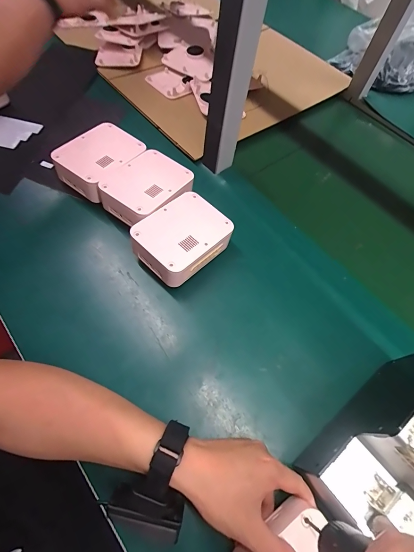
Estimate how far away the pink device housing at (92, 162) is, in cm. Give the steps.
Endpoints: (119, 127), (68, 186)
Actual span ≈ 13.0 cm
Span in pixels = √((119 − 68)² + (186 − 127)²) = 78 px
Focal length ≈ 300 px
Distance from the camera = focal length × actual span ÷ span in pixels = 300 × 13.0 ÷ 78 = 50.0 cm
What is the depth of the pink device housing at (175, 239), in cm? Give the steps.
Endpoints: (145, 265), (215, 208)
Actual span ≈ 13.5 cm
Span in pixels = √((215 − 145)² + (265 − 208)²) = 90 px
Distance from the camera = focal length × actual span ÷ span in pixels = 300 × 13.5 ÷ 90 = 45.0 cm
